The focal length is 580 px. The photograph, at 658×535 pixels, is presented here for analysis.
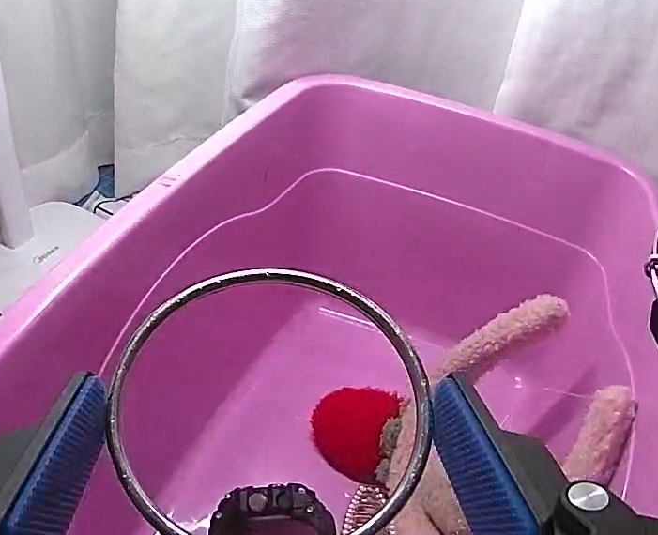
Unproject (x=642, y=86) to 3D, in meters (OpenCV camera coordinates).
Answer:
(0.187, -0.102, 0.291)

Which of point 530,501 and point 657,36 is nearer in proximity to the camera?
point 530,501

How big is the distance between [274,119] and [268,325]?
5.99 inches

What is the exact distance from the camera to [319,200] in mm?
406

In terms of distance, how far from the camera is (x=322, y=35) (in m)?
0.344

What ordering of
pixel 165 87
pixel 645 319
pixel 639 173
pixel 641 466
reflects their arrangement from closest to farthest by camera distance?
pixel 641 466, pixel 645 319, pixel 639 173, pixel 165 87

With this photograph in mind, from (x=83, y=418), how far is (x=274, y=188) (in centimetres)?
27.0

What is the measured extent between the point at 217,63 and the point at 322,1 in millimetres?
176

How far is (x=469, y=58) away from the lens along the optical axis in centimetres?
38.7

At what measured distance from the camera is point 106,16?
1.572 feet

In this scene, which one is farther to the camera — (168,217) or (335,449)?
(335,449)

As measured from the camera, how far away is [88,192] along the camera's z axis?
0.532 meters

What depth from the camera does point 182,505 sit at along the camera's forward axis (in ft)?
1.054

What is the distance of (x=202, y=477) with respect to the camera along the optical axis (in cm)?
33.9

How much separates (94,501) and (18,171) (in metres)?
0.296

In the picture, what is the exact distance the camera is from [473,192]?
1.230ft

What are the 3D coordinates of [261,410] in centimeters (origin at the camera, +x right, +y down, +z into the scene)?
(-4.5, 9.8, 38.4)

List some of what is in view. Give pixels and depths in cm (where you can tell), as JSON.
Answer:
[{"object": "pink plastic tub", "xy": [459, 130], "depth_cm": 35.7}, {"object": "plain silver bangle", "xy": [140, 346]}, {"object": "black watch", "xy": [271, 529], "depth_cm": 29.7}, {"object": "white desk lamp", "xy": [0, 130], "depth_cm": 38.5}]
